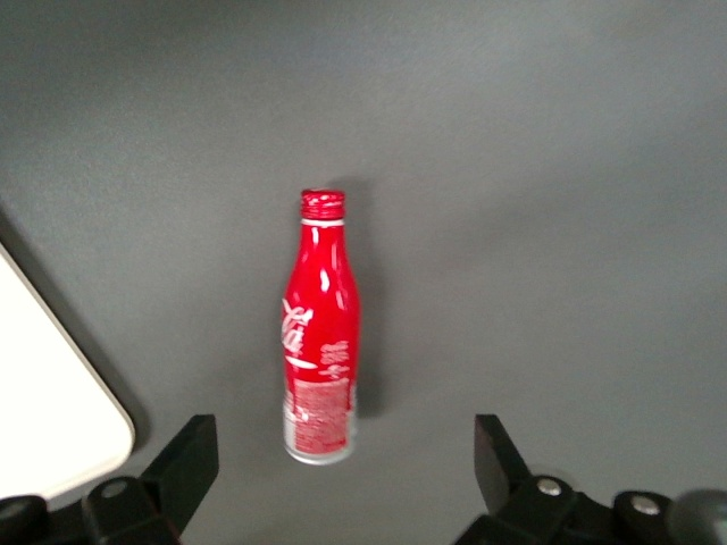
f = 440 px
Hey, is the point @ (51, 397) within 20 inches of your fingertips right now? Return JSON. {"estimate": true}
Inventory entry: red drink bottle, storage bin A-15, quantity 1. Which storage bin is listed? The listed storage bin is A-15.
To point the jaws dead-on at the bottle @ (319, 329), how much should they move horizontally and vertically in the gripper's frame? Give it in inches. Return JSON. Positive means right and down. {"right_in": -0.8, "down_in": -0.1}
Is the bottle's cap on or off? The cap is on the bottle.
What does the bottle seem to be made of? Shiny painted metal, probably aluminium
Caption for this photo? A red bottle lies on a plain grey surface between two black gripper fingers.
